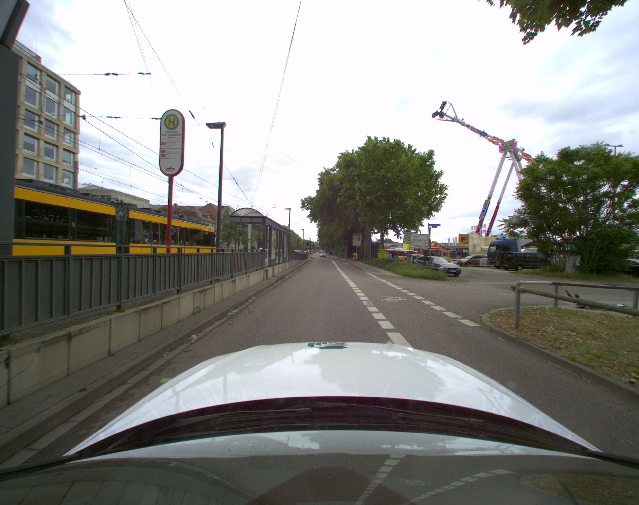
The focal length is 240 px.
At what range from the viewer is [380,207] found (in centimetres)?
2050

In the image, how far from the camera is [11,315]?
2.26 m

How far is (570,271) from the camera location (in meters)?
17.2

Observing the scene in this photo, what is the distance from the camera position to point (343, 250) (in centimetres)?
6147

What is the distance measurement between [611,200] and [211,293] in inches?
964

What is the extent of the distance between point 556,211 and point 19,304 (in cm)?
2625

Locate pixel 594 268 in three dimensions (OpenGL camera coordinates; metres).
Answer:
(19.39, -1.22, -17.13)

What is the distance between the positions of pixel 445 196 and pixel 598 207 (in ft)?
35.4

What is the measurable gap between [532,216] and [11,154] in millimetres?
27328

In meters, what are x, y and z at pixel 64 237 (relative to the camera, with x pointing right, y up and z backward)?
(-10.69, 0.56, -9.85)

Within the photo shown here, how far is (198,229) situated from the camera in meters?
20.4

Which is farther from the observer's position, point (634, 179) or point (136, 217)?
point (634, 179)

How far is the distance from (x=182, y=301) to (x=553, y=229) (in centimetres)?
2412

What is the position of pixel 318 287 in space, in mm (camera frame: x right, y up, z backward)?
(-230, -1502, -10117)

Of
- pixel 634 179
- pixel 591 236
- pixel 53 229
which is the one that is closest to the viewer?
pixel 53 229

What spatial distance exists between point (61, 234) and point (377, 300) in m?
12.9

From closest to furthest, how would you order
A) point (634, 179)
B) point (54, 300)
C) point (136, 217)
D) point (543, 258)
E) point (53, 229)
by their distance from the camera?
point (54, 300)
point (53, 229)
point (136, 217)
point (634, 179)
point (543, 258)

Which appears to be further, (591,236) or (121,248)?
(591,236)

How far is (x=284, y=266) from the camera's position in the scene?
17.1 m

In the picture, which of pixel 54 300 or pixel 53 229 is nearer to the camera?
pixel 54 300

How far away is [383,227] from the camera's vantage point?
75.1 feet

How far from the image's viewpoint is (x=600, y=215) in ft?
54.6

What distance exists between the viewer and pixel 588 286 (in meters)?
6.49
